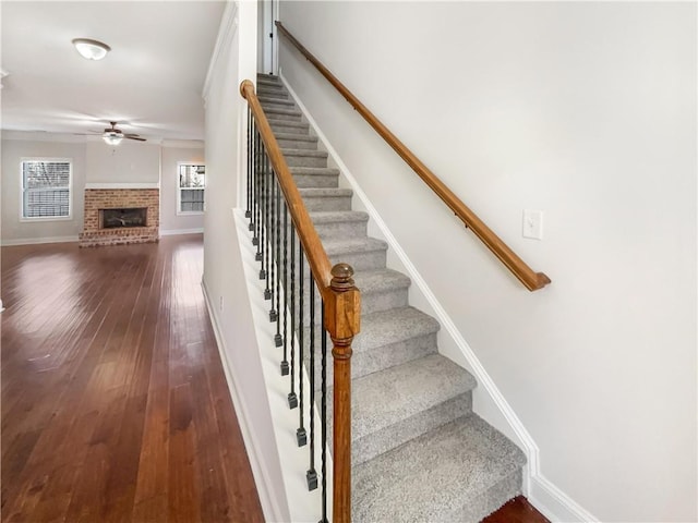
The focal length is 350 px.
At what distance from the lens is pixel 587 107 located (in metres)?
1.27

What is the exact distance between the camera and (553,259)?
56.0 inches

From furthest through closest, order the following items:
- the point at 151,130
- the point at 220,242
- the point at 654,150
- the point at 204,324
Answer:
the point at 151,130 > the point at 204,324 > the point at 220,242 > the point at 654,150

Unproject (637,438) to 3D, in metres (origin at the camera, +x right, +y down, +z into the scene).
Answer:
(0.98, 0.60, 1.19)

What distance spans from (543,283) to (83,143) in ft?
35.1

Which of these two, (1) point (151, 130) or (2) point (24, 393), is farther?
(1) point (151, 130)

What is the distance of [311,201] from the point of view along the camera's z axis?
2.61 meters

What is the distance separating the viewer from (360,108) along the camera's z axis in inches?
97.0

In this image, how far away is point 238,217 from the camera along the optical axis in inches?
87.2

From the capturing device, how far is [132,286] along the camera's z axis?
16.1 feet

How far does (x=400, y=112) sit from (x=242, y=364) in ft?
6.06

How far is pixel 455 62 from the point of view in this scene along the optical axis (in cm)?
184

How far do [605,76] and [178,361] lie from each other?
122 inches

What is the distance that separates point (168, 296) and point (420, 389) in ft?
12.6

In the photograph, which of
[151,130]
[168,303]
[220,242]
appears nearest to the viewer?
[220,242]

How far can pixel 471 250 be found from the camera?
5.86 feet

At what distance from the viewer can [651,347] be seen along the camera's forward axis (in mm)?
1149

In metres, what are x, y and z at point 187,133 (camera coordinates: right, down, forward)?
(-3.74, -2.96, 8.10)

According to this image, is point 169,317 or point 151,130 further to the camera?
point 151,130

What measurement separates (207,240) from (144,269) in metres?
2.55

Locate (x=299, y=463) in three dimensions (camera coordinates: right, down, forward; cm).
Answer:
(-19, 76, 131)

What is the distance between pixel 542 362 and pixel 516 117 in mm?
1062

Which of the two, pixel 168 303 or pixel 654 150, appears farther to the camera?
pixel 168 303
